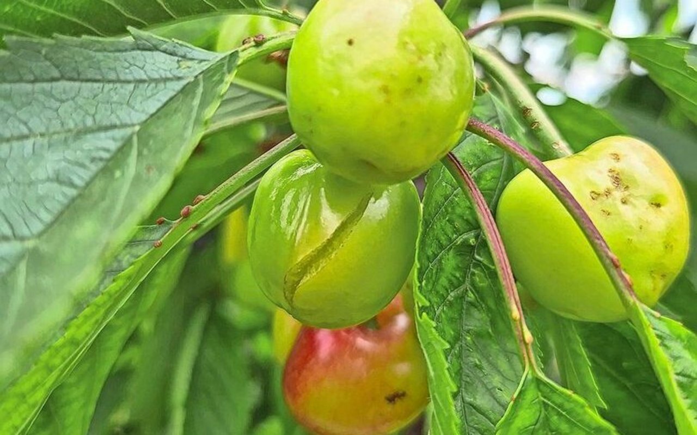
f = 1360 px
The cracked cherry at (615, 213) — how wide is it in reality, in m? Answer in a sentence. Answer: The breadth of the cracked cherry at (615, 213) is about 0.022 m.
